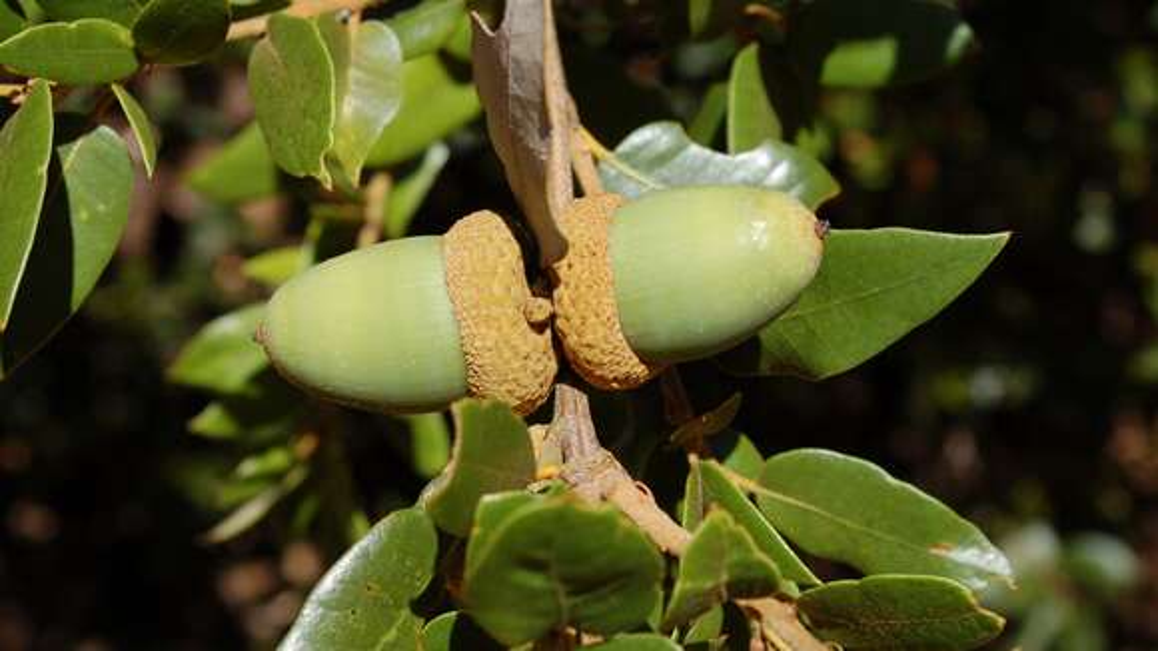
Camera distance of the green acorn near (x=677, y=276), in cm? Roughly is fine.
21 cm
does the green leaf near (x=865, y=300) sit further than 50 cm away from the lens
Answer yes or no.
no
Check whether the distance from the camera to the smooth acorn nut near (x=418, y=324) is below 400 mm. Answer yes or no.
yes
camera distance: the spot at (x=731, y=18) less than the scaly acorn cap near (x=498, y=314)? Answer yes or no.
no
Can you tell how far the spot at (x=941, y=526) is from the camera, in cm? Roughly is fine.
22 cm
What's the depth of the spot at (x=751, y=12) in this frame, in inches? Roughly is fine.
10 in
